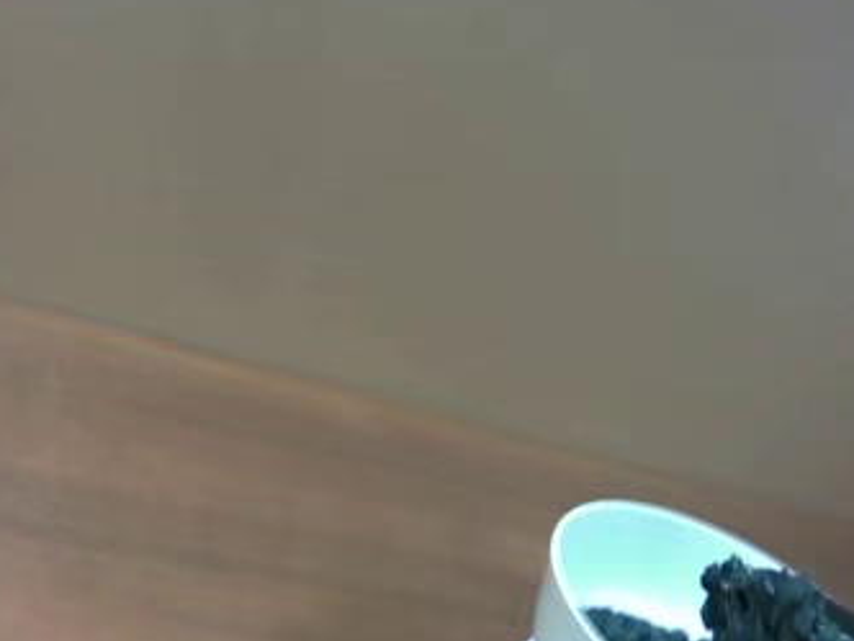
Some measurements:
Q: Tell me how far the end effector's fingertips are from the white bowl located at (631, 552). I need it in centimeters. Leave out the unit.
A: 37.9
